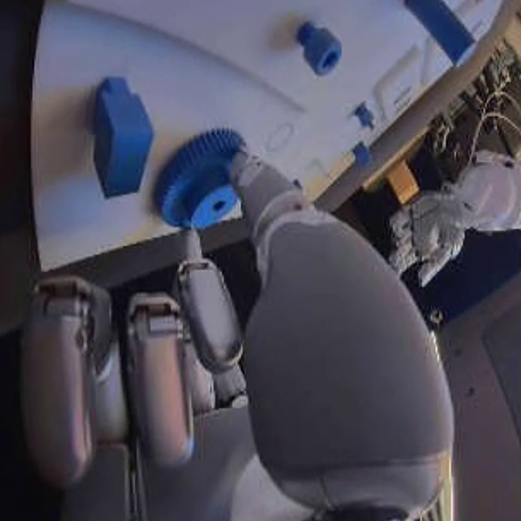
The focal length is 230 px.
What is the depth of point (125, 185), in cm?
6.3
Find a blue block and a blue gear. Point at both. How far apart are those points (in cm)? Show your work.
Blue block: pixel (122, 125), depth ≈ 4.9 cm
Blue gear: pixel (195, 187), depth ≈ 12.1 cm
Gap in the image plane ≈ 0.7 cm
Depth gap = 12.1 − 4.9 = 7.2 cm
Total distance = √(gap in the image plane² + depth gap²) = √(0.7² + 7.2²) = 7.2 cm
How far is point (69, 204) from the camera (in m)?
0.082
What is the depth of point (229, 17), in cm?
5.2
